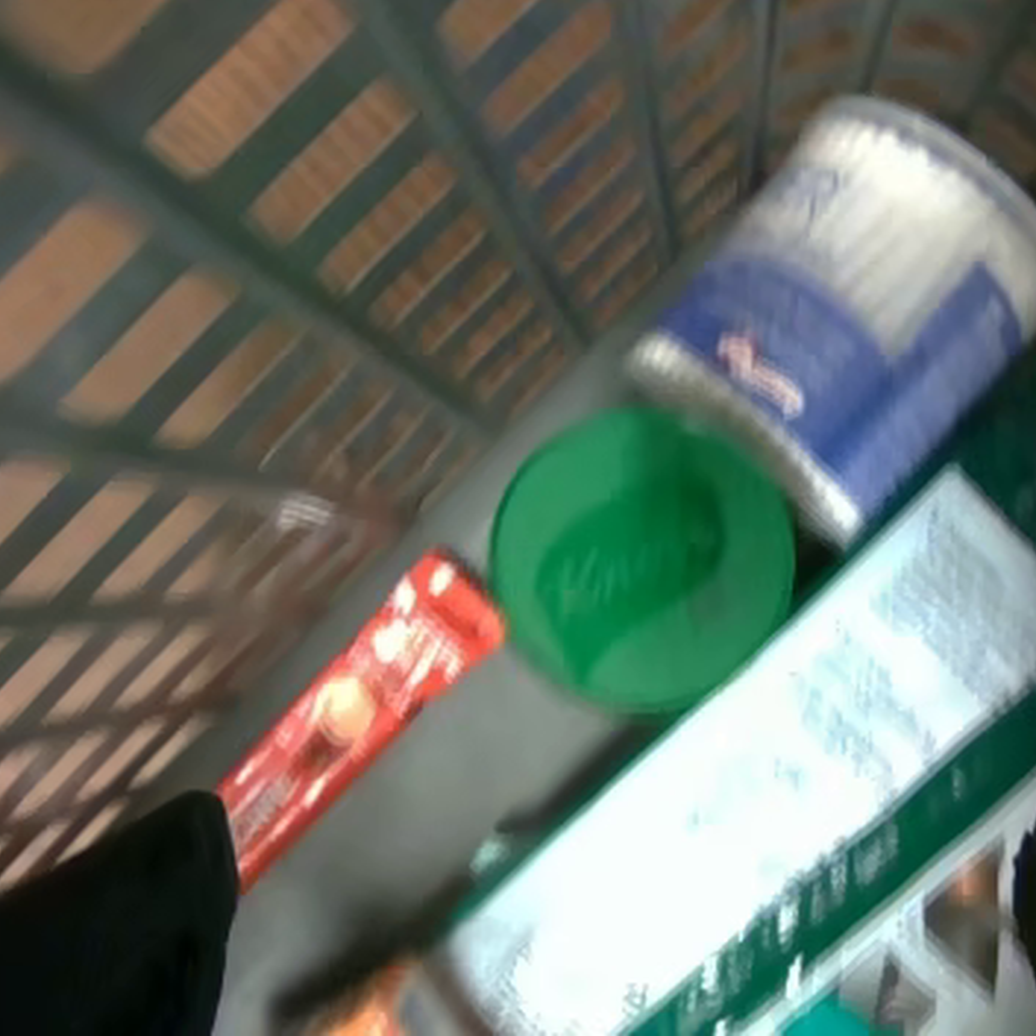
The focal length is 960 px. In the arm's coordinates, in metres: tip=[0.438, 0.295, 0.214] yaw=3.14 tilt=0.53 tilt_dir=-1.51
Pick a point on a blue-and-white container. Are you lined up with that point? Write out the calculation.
Blue-and-white container: pixel (861, 306)
Where the gripper would land: (631, 700)
Gap right in the picture: about 0.051 m
Gap up in the picture: about 0.087 m
Picture right, in the arm's axes = (cos(yaw), sin(yaw)) = (cos(3.14), sin(3.14)) = (-1.000, 0.002)
Picture up, in the arm's axes = (-sin(yaw), cos(yaw)) = (-0.002, -1.000)
Move = gap right * picture right + gap up * picture up = 0.051 * (-1.000, 0.002) + 0.087 * (-0.002, -1.000) = (-0.051, -0.087) m
Goal = tip + move = (0.438, 0.295) + (-0.051, -0.087) = (0.387, 0.208) m
Length of the move = sqrt((-0.051)^2 + (-0.087)^2) = 0.101 m
Lined up (within 0.02 m)? 0.101 >= 0.02, so no
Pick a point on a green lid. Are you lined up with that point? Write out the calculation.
Green lid: pixel (641, 567)
Where the gripper would land: (631, 700)
Gap right in the picture: about 0.002 m
Gap up in the picture: about 0.029 m
Picture right, in the arm's axes = (cos(yaw), sin(yaw)) = (cos(3.14), sin(3.14)) = (-1.000, 0.002)
Picture up, in the arm's axes = (-sin(yaw), cos(yaw)) = (-0.002, -1.000)
Move = gap right * picture right + gap up * picture up = 0.002 * (-1.000, 0.002) + 0.029 * (-0.002, -1.000) = (-0.002, -0.029) m
Goal = tip + move = (0.438, 0.295) + (-0.002, -0.029) = (0.436, 0.266) m
Length of the move = sqrt((-0.002)^2 + (-0.029)^2) = 0.029 m
Lined up (within 0.02 m)? 0.029 >= 0.02, so no
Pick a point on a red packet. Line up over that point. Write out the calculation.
Red packet: pixel (429, 635)
Where the gripper would land: (631, 700)
Gap right in the picture: about -0.061 m
Gap up in the picture: about 0.009 m
Picture right, in the arm's axes = (cos(yaw), sin(yaw)) = (cos(3.14), sin(3.14)) = (-1.000, 0.002)
Picture up, in the arm's axes = (-sin(yaw), cos(yaw)) = (-0.002, -1.000)
Move = gap right * picture right + gap up * picture up = -0.061 * (-1.000, 0.002) + 0.009 * (-0.002, -1.000) = (0.061, -0.009) m
Goal = tip + move = (0.438, 0.295) + (0.061, -0.009) = (0.499, 0.286) m
Length of the move = sqrt(0.061^2 + (-0.009)^2) = 0.062 m
Lined up already (within 0.02 m)? 0.062 >= 0.02, so no
